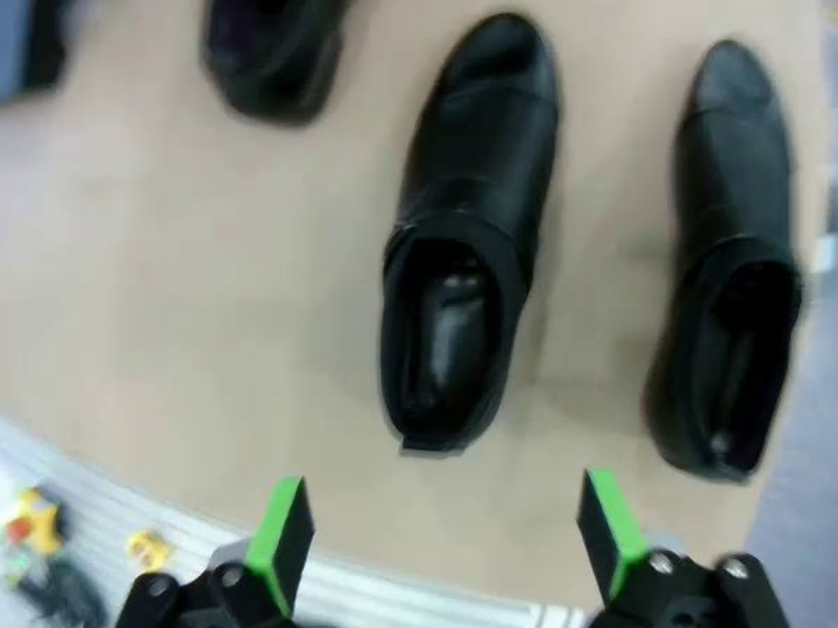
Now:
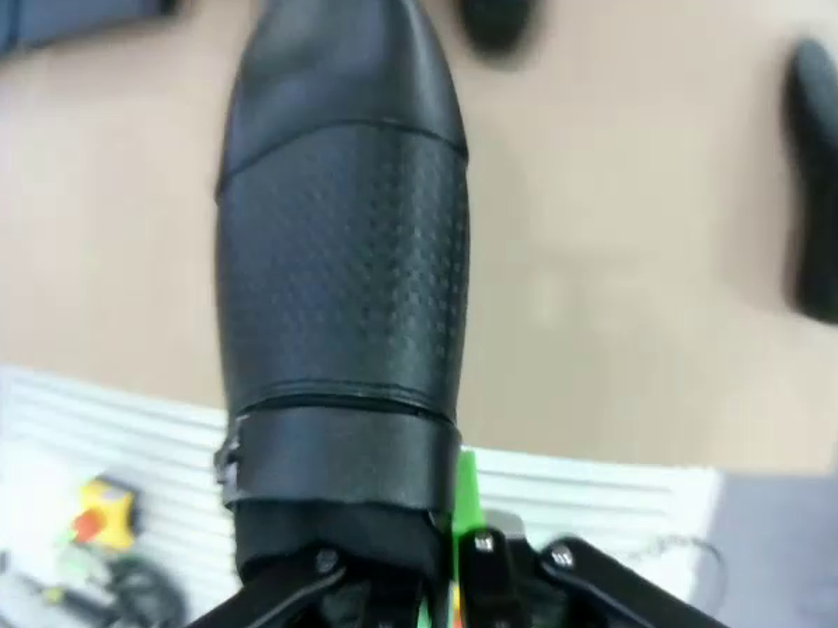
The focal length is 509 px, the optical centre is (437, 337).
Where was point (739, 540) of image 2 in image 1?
hidden
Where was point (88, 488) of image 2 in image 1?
[24, 497]
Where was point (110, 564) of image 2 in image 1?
[46, 563]
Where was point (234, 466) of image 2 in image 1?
on the gripper
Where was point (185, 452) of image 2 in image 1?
[95, 479]
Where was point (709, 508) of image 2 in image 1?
[590, 618]
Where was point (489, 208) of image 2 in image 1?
[259, 298]
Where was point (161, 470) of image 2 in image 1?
[80, 491]
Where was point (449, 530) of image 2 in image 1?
on the gripper
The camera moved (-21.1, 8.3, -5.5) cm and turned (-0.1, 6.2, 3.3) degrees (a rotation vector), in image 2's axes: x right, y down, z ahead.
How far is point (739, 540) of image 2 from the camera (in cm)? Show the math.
Same point in image 1: hidden, so can't triangulate
Estimated depth ≈ 132.1 cm
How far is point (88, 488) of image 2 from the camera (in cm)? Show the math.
Same point in image 1: (24, 497)
Lens distortion: too large to triangulate
Estimated depth ≈ 55.8 cm
